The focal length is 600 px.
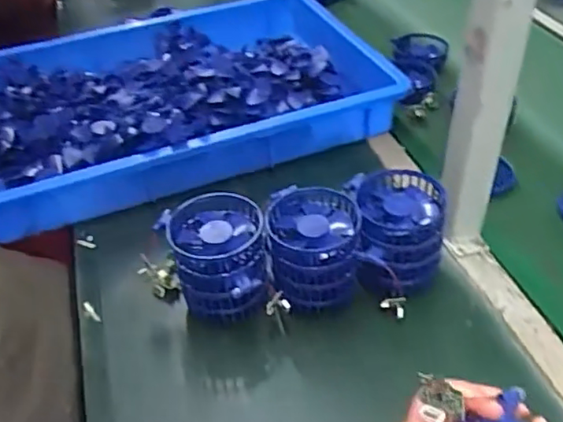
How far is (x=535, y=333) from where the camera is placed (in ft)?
1.871

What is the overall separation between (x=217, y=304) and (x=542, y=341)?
1.010 feet

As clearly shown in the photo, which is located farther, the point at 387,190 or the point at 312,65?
the point at 312,65

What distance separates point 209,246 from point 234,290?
4.9 centimetres

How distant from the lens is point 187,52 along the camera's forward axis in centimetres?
90.7

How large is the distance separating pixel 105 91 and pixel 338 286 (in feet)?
1.658

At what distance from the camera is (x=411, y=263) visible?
22.56 inches

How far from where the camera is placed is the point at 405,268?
0.574m

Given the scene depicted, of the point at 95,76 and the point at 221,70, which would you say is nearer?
the point at 221,70

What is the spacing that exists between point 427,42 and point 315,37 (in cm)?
21.9

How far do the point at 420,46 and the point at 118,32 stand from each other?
0.473 meters

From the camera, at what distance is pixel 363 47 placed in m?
0.852

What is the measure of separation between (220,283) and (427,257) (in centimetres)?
19.8

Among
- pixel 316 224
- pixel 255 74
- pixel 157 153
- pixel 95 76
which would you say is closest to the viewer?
pixel 316 224

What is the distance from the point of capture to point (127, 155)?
696mm

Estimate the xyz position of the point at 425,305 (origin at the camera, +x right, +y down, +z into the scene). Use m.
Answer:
(0.139, 0.091, 0.578)

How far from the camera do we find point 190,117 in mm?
734

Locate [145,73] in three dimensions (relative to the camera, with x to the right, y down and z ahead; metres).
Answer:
(-0.209, -0.211, 0.916)

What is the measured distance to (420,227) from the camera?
0.567 meters

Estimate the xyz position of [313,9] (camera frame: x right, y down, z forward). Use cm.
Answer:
(4.9, -30.9, 91.3)

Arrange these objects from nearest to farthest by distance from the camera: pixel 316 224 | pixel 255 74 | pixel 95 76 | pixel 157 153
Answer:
1. pixel 316 224
2. pixel 157 153
3. pixel 255 74
4. pixel 95 76

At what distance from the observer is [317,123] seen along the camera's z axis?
74.5cm
